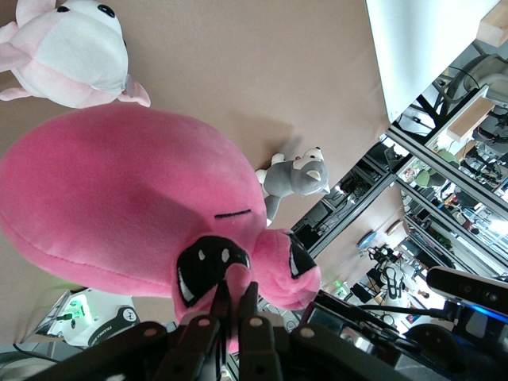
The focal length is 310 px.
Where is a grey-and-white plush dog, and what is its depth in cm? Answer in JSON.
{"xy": [302, 176], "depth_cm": 83.4}
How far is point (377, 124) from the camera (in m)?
1.192
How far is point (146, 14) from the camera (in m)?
0.451
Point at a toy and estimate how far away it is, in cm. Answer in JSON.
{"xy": [119, 206], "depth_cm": 16.9}
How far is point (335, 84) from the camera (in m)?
0.849
